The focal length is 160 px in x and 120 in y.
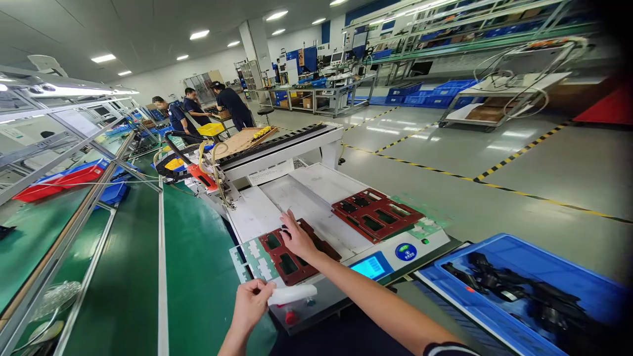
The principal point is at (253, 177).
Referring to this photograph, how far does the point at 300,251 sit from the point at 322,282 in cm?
23.1

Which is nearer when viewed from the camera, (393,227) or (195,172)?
(195,172)

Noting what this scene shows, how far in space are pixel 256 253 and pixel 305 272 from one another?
244 mm

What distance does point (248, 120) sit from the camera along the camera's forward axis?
110.65 inches

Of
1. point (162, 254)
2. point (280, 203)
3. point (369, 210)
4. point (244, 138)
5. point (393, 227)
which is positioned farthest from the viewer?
point (244, 138)

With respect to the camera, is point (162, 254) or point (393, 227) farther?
point (162, 254)

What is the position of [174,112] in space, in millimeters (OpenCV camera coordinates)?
(-1420, -1561, 2822)

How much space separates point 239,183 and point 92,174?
0.898 m

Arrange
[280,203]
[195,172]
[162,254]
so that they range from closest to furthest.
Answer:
[195,172] → [280,203] → [162,254]

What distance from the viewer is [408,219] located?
0.540m

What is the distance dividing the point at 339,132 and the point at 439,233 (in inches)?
26.76

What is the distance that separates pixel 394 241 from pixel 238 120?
117.94 inches

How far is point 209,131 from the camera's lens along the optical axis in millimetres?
2853

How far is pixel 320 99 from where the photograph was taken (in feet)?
12.842

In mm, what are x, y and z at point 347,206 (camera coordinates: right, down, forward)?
(374, 154, 619)

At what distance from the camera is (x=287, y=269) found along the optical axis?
0.526 m

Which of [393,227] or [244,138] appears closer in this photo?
[393,227]

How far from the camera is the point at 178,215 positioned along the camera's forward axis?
119.9 cm

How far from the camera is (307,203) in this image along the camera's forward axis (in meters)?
0.783

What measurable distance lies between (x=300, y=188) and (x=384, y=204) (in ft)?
1.235

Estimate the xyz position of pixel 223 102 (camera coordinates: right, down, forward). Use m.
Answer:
(-0.510, -1.721, 2.676)

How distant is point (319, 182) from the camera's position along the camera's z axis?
2.824 feet

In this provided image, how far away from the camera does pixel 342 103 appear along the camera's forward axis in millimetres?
3547
